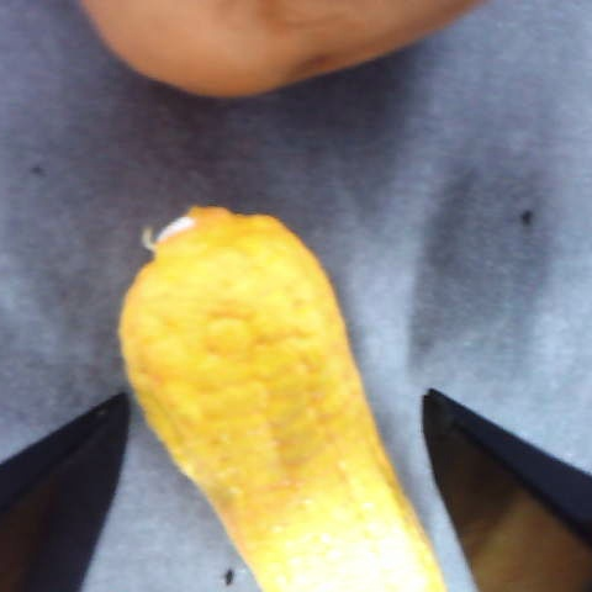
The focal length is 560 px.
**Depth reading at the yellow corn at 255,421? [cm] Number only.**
10

